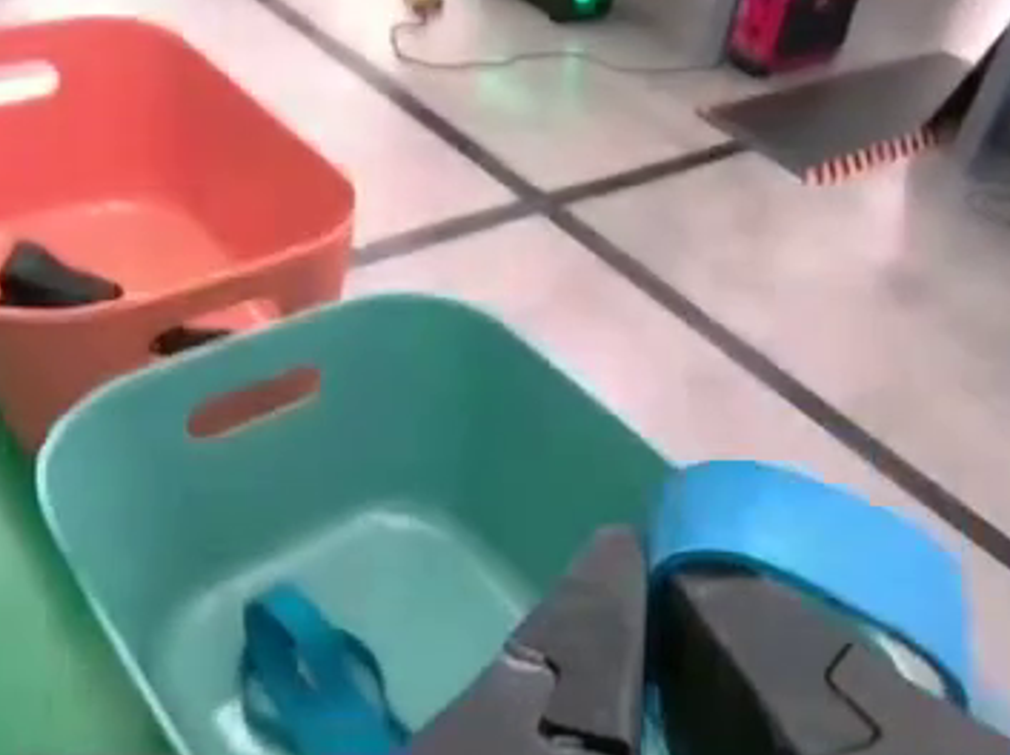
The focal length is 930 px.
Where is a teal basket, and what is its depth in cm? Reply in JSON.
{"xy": [361, 456], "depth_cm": 42.4}
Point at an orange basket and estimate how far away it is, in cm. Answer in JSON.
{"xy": [64, 135], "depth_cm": 56.3}
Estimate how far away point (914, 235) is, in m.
2.586
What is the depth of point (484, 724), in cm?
6.2
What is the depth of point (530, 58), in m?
3.086
